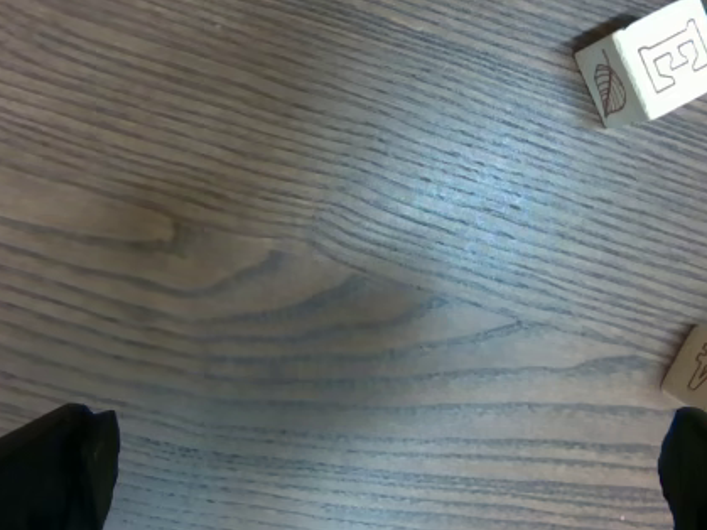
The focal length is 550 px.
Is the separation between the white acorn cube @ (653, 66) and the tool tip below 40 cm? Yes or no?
Yes
